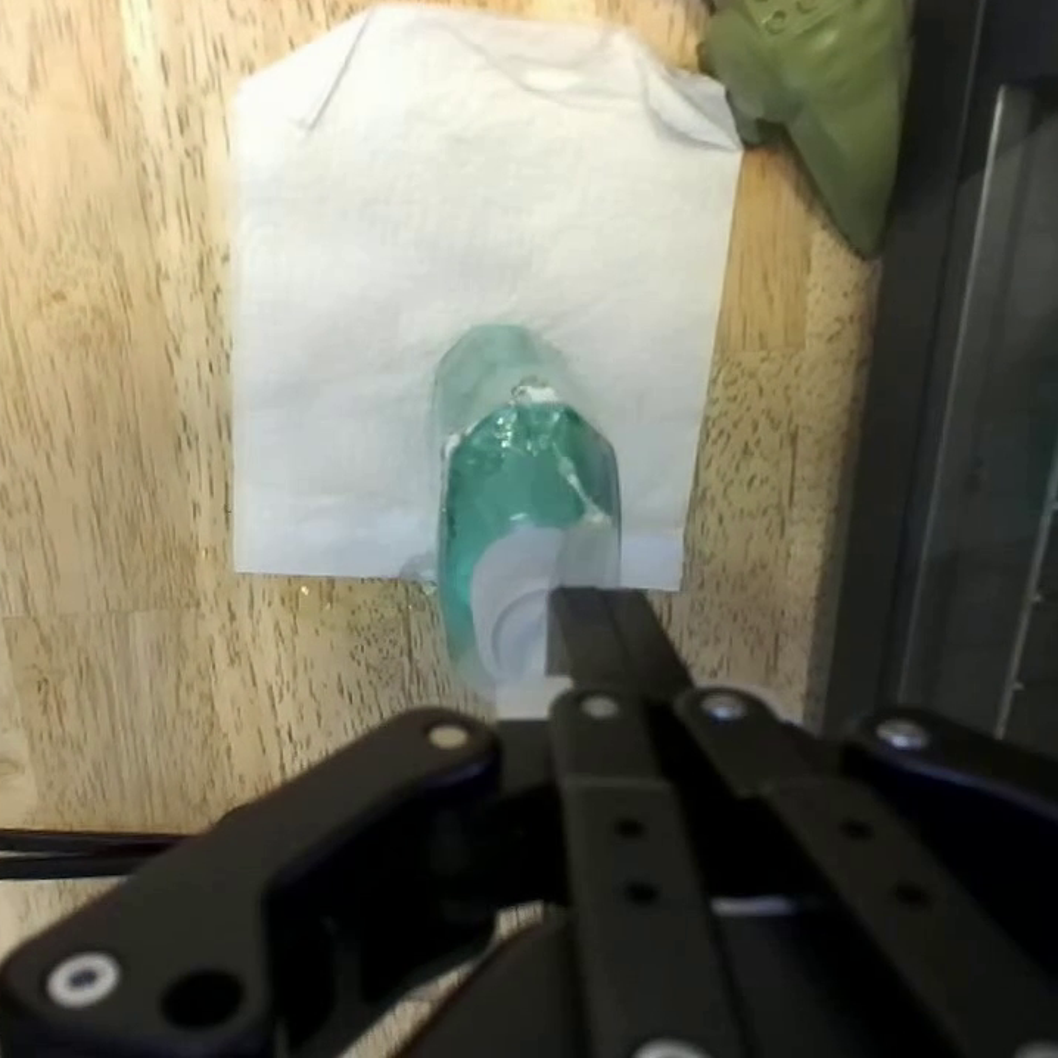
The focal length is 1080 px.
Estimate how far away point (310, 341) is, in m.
0.321
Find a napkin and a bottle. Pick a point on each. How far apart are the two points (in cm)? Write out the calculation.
Napkin: at (484, 164), depth: about 30.4 cm
Bottle: at (529, 466), depth: about 22.4 cm
Difference across the image: about 9.0 cm
Depth difference = 30.4 - 22.4 = 8.0 cm
Distance = sqrt(difference across the image^2 + depth difference^2) = sqrt(9.0^2 + 8.0^2) = 12.0 cm
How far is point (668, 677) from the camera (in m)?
0.139
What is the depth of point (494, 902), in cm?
12.6
